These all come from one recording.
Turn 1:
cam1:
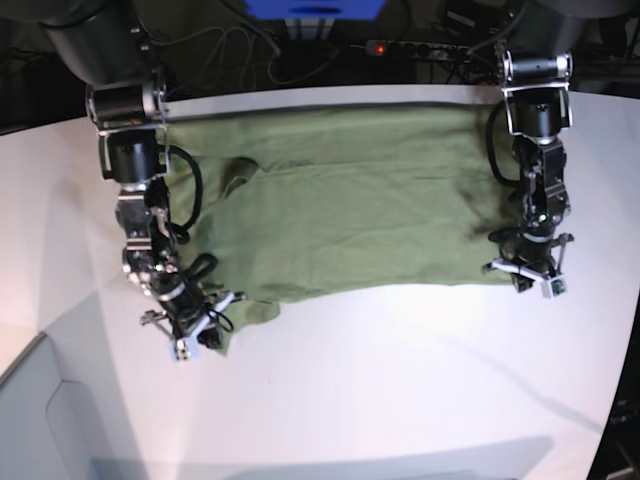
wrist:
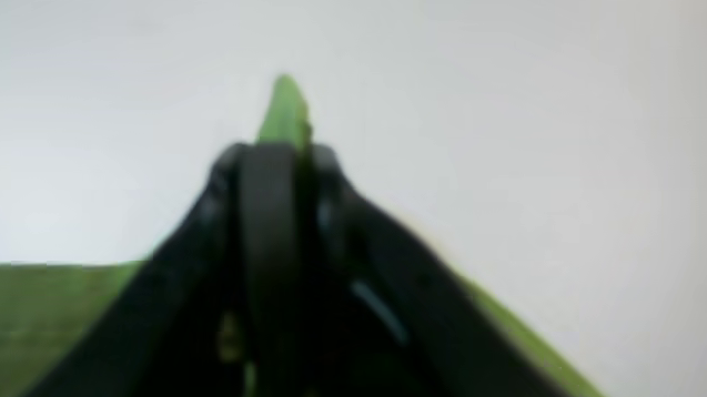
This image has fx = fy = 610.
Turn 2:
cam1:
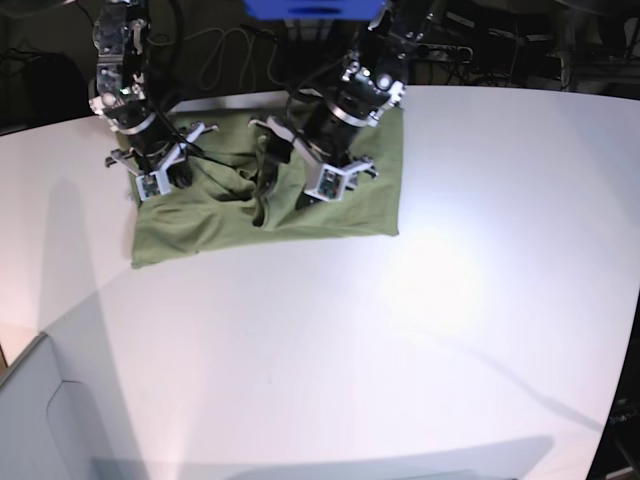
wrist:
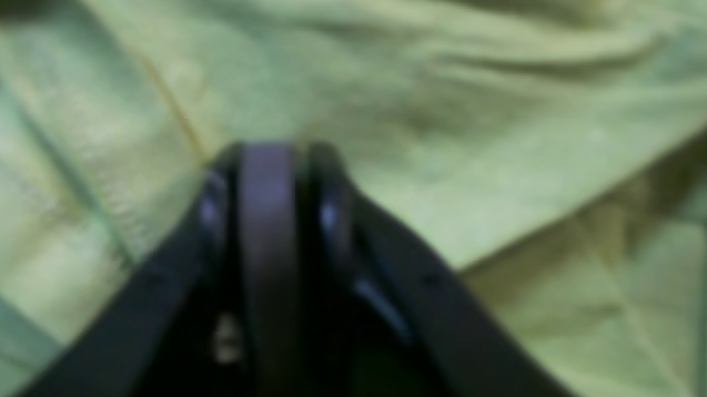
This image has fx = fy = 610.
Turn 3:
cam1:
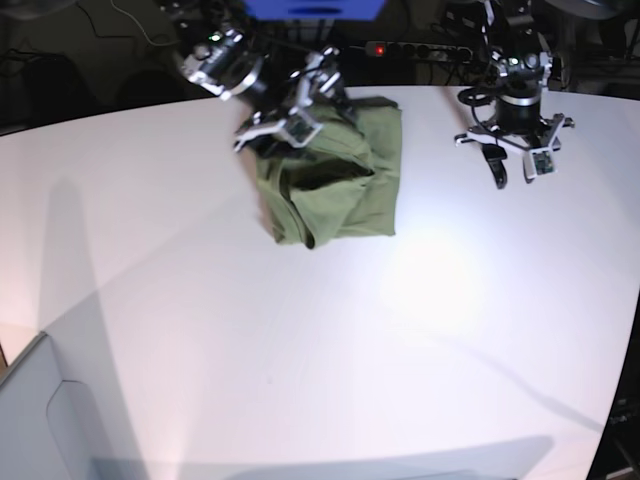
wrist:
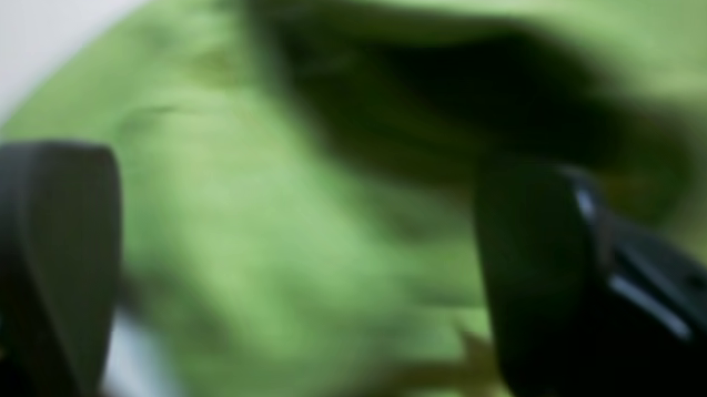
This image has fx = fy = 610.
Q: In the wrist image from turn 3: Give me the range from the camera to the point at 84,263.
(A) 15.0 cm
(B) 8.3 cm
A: (B)
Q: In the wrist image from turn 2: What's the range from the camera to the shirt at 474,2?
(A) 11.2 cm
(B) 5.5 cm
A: (A)
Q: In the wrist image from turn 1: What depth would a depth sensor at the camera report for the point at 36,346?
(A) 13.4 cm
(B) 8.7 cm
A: (A)
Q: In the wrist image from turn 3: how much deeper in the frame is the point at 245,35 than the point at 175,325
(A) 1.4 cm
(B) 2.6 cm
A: (B)
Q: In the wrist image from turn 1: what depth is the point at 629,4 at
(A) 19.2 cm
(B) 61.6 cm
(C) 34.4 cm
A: (A)
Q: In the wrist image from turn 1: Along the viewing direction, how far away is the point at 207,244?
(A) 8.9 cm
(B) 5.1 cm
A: (A)
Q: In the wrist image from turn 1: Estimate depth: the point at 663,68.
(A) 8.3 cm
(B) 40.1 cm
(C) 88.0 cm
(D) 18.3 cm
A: (D)
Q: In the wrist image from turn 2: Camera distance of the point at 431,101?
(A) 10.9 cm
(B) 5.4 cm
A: (A)
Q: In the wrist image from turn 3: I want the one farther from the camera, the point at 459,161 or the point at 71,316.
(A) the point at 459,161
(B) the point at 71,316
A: (A)
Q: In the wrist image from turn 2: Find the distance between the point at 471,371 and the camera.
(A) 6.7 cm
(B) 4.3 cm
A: (A)
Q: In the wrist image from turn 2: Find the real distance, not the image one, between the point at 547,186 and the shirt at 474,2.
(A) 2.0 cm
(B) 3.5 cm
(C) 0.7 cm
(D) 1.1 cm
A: (B)
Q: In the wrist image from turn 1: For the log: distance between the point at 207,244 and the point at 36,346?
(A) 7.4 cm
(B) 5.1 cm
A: (A)
